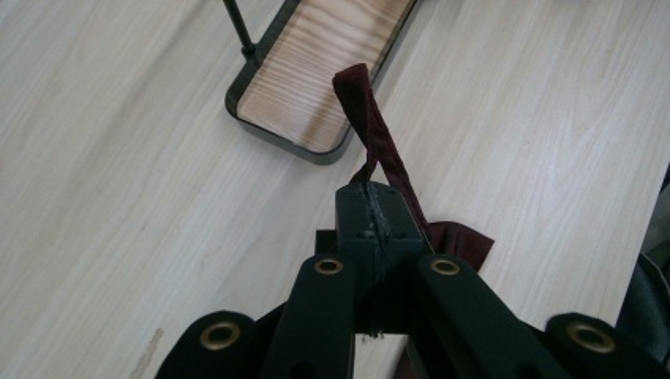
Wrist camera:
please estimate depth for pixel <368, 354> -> 0.243 m
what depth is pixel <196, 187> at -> 0.276 m
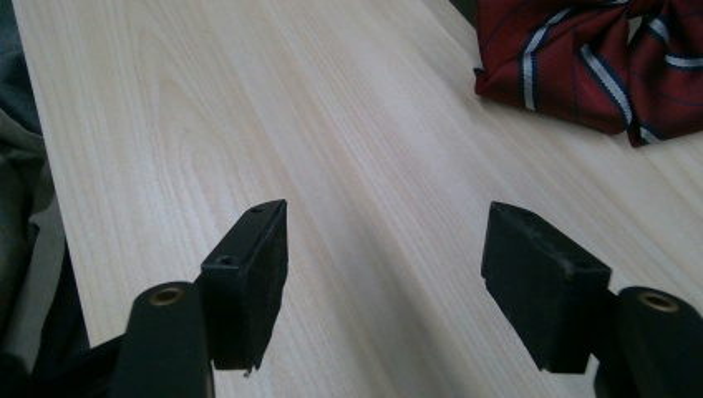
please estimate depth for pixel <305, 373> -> 0.141 m
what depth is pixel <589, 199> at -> 0.157 m
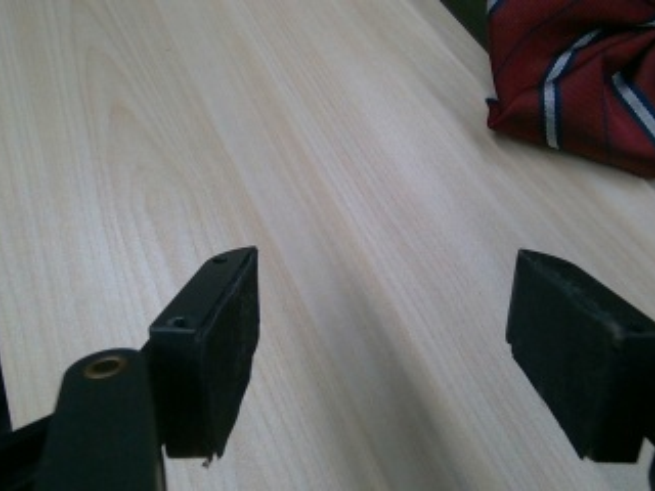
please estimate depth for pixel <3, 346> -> 0.166 m
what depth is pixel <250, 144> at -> 0.190 m
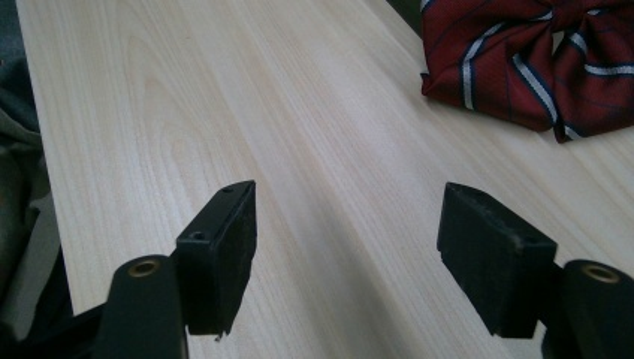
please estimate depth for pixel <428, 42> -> 0.163 m
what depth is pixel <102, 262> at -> 0.159 m
